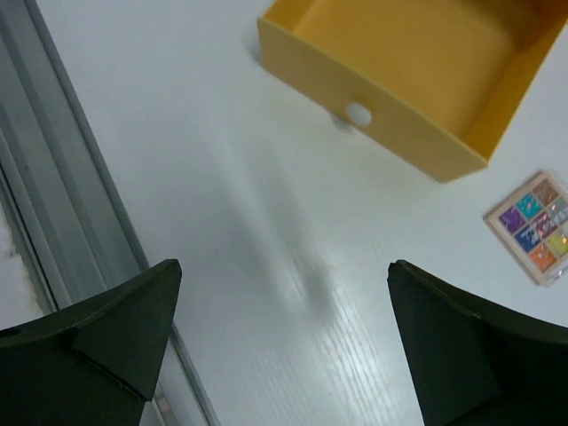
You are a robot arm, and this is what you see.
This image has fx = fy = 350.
**Question:** Could you estimate how far the spot at pixel (301, 339) is from the camera? Tell me briefly.
**Answer:** The depth is 0.264 m.

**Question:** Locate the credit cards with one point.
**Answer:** I don't see any credit cards in this image.

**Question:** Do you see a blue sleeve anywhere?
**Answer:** No.

